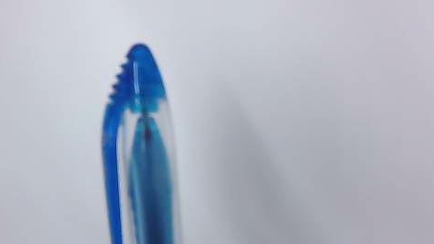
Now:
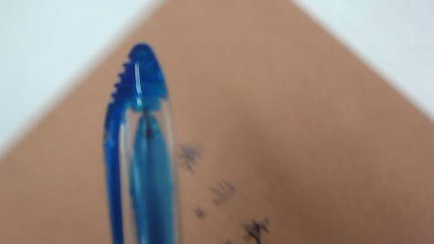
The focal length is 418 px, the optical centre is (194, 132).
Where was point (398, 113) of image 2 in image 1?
out of view
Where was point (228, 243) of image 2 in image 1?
out of view
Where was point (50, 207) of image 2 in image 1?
out of view
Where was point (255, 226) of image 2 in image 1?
out of view
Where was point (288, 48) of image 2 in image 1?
out of view
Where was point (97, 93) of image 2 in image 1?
out of view
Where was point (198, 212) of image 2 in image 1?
out of view
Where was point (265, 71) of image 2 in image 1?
out of view
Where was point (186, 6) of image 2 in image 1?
out of view
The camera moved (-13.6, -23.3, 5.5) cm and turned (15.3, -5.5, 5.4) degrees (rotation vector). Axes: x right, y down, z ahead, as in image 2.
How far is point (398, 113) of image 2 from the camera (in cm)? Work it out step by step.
In image 1: out of view, so can't triangulate
Estimated depth ≈ 17.1 cm
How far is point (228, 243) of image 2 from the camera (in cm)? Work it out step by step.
In image 1: out of view, so can't triangulate
Estimated depth ≈ 18.0 cm
